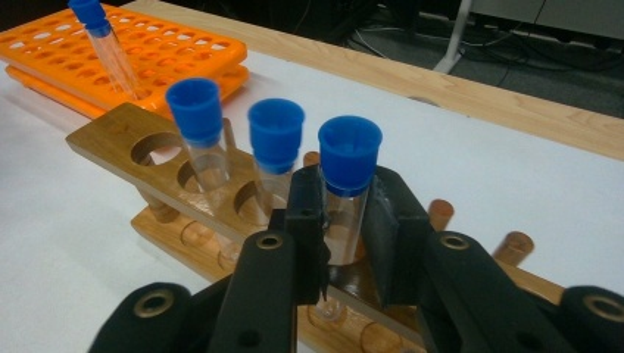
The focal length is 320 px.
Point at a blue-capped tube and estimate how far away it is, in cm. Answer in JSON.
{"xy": [275, 113], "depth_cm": 9.3}
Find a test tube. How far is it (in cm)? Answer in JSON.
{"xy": [122, 75], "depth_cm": 22.0}
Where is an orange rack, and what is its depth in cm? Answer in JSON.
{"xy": [174, 52], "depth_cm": 28.6}
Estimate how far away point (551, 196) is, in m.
0.223
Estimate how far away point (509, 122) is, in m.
0.310
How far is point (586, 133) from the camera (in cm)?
29.7
